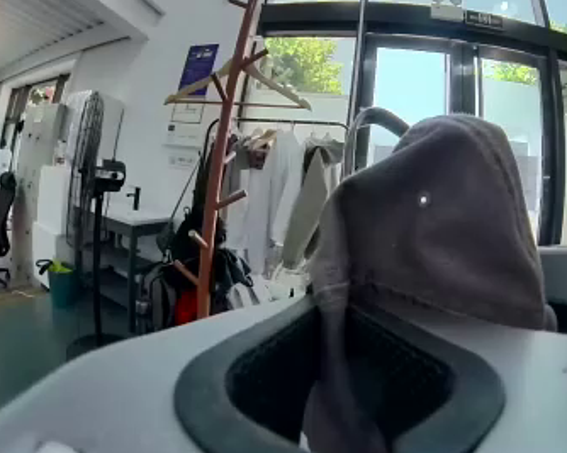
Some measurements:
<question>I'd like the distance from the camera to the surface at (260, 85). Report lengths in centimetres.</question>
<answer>Relative to the camera, the surface at (260, 85) sits at a depth of 195.6 cm.</answer>
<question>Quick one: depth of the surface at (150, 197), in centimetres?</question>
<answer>From where the picture was taken, the surface at (150, 197) is about 200.3 cm away.</answer>
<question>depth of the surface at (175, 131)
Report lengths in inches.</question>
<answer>The distance between the lens and the surface at (175, 131) is 73.1 in.</answer>
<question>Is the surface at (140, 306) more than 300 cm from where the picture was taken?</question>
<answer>no</answer>
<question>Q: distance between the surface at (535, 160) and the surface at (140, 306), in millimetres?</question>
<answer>The surface at (535, 160) and the surface at (140, 306) are 2895 mm apart.</answer>
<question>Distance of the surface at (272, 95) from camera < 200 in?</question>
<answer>yes</answer>
